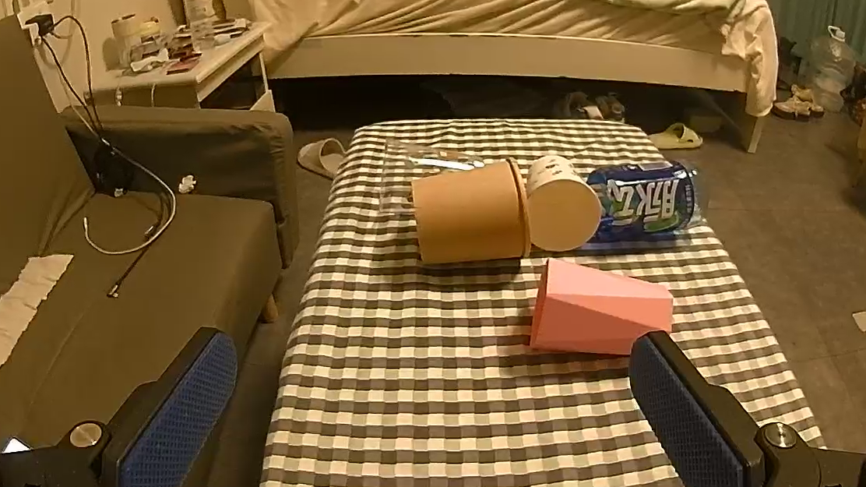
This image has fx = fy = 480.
- In a copy of this image mirrored left-to-right, is the blue packet located at <645, 199> to the right or left of the brown paper cup located at <469, 213>?
= left
- Should I tell a person facing the camera to turn to their right from the blue packet located at <645, 199> to find the brown paper cup located at <469, 213>?
= yes
